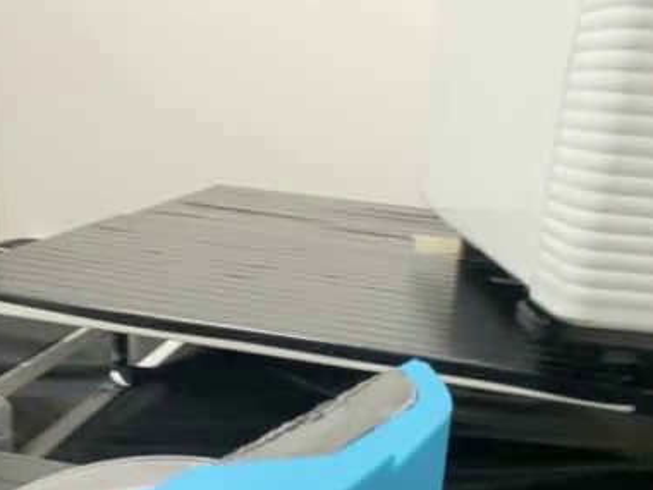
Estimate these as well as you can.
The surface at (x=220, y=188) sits 94.0 cm from the camera.
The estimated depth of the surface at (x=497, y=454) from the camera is 64.9 cm.
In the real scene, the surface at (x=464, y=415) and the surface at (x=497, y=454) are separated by 7.5 cm, point to point.
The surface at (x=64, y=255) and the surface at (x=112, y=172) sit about 76.0 cm from each other.
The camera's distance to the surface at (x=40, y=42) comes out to 123.0 cm.
